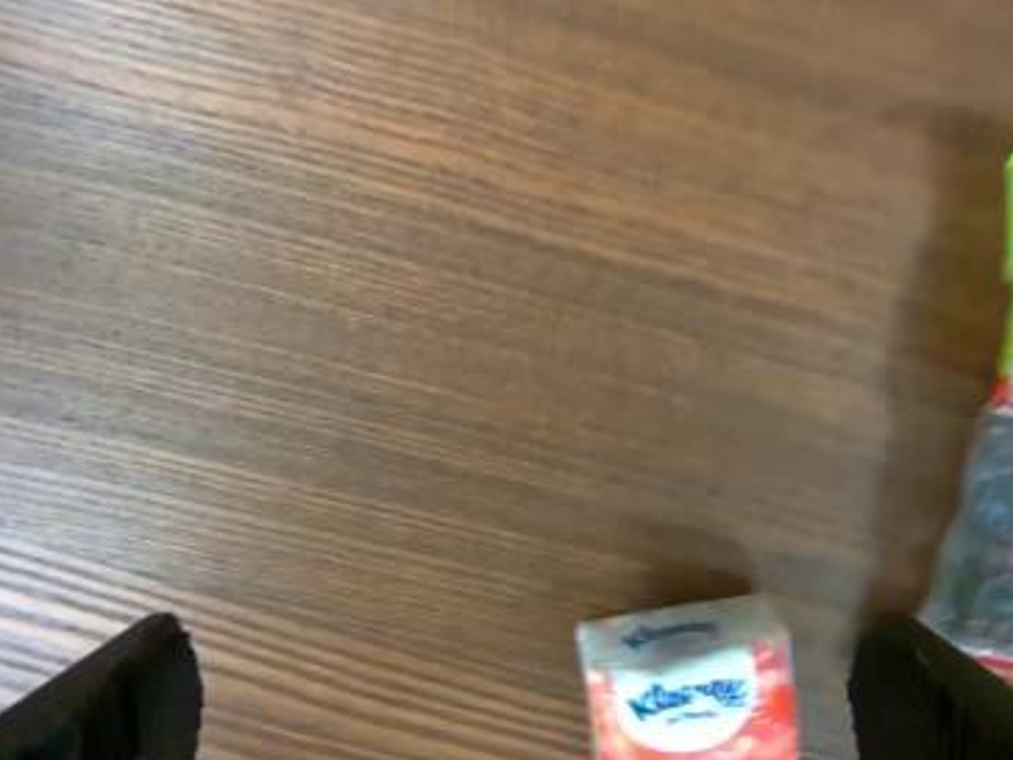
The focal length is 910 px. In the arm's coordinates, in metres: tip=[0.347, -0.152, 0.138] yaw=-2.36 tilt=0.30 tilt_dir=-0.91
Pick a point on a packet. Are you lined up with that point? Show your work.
Packet: at (686, 663)
Where the gripper would land: (506, 381)
Error right in the image: about 0.045 m
Error up in the image: about -0.067 m
Image right, in the arm's axes = (cos(yaw), sin(yaw)) = (cos(-2.36), sin(-2.36)) = (-0.710, -0.704)
Image up, in the arm's axes = (-sin(yaw), cos(yaw)) = (0.704, -0.710)
Move = error right * image right + error up * image up = 0.045 * (-0.710, -0.704) + (-0.067) * (0.704, -0.710) = (-0.079, 0.016) m
Target = tip + move = (0.347, -0.152) + (-0.079, 0.016) = (0.268, -0.136) m
Length of the move = sqrt((-0.079)^2 + 0.016^2) = 0.081 m
Lined up (within 0.02 m)? 0.081 >= 0.02, so no
